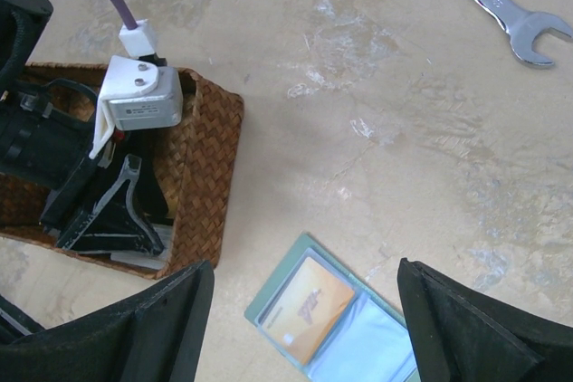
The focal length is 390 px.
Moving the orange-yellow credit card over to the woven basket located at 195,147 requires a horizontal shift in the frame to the left.
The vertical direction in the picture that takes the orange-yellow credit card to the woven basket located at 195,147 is up.
